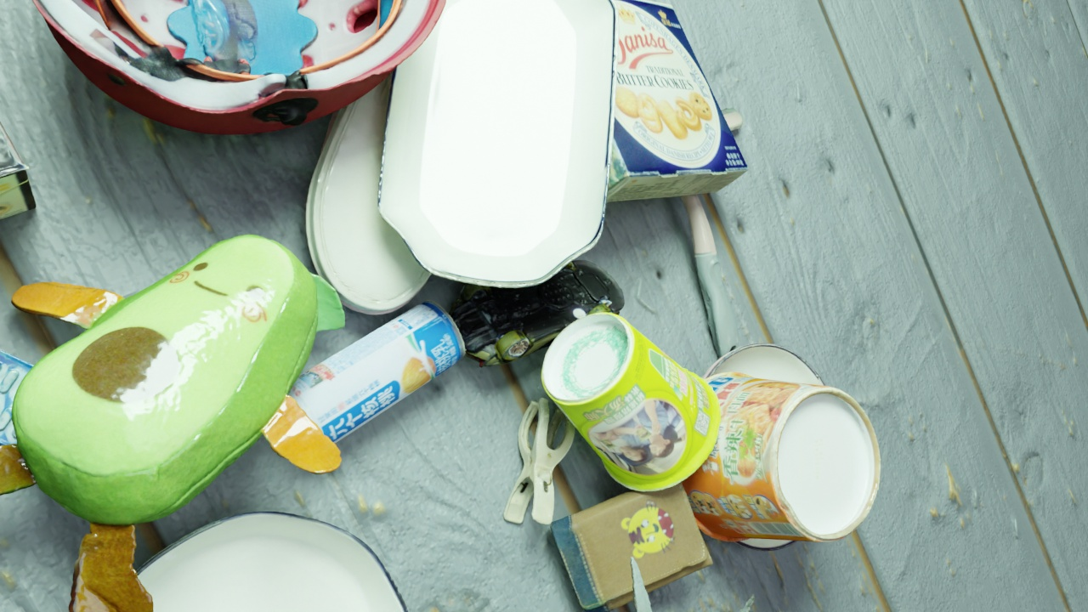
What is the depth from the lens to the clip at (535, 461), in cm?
63.0
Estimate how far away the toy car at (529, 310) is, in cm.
63.8
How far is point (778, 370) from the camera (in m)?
0.72
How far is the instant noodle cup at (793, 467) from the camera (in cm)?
65.3
